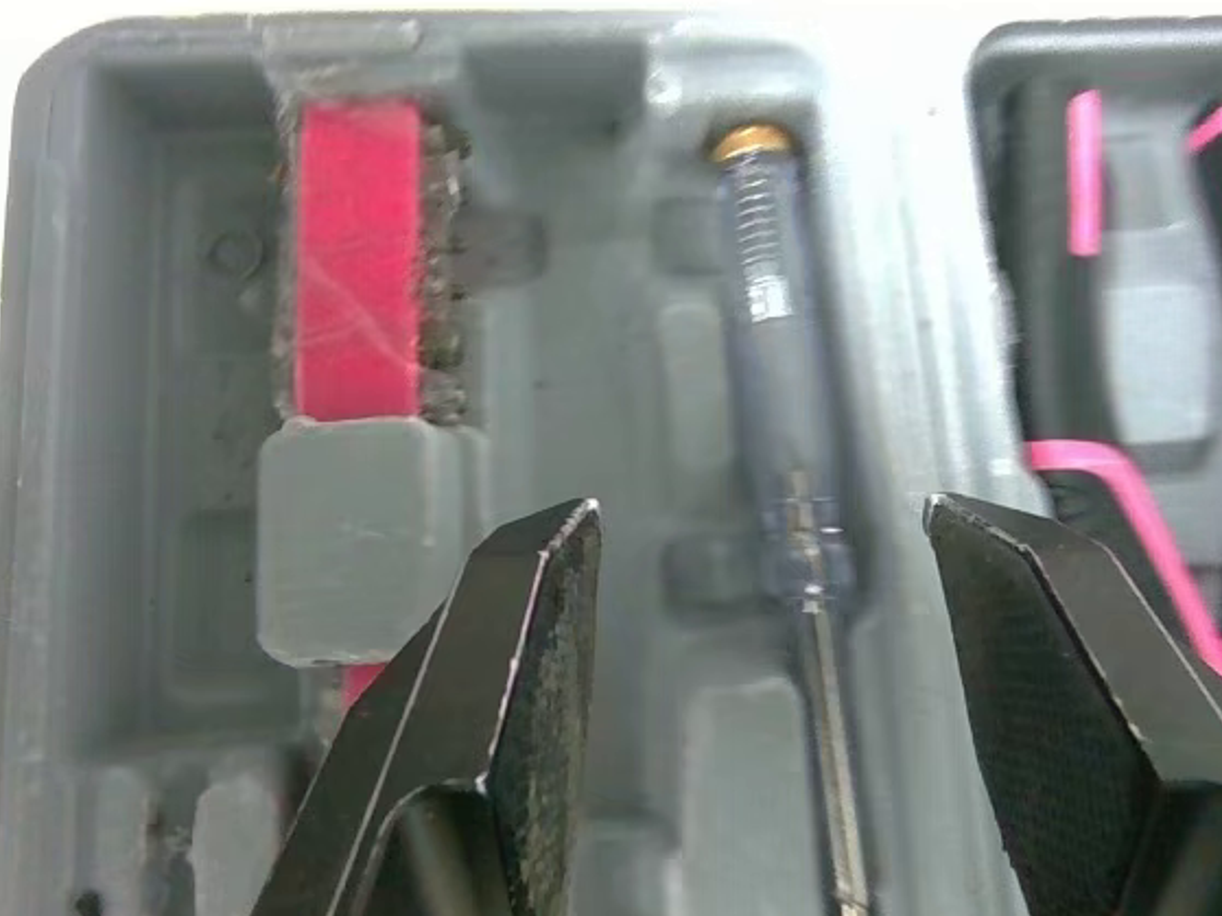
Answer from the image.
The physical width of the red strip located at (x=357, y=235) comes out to 1.7 cm.
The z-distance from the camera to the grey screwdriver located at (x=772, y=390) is 12.6 cm.
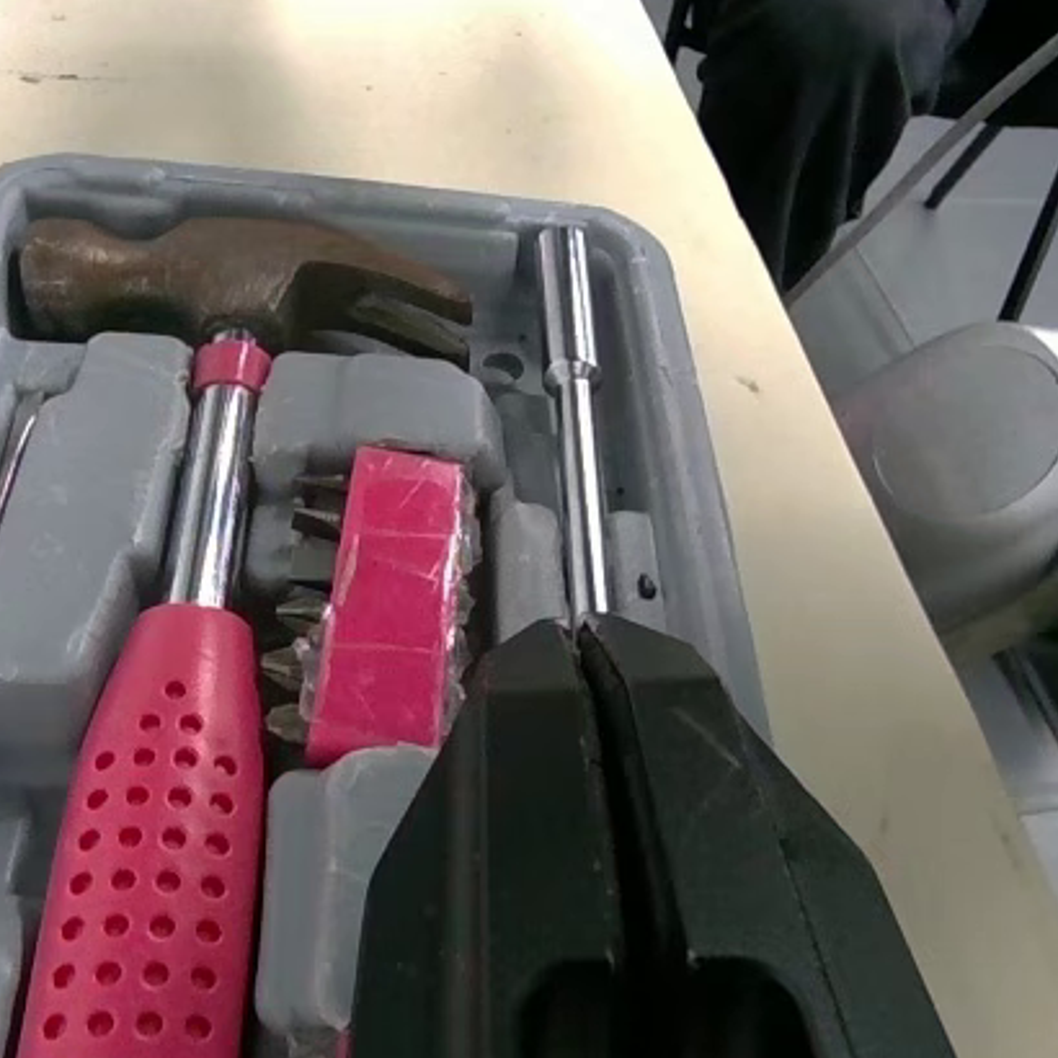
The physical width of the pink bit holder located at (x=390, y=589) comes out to 1.8 cm.
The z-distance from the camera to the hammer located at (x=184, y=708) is 11.8 cm.
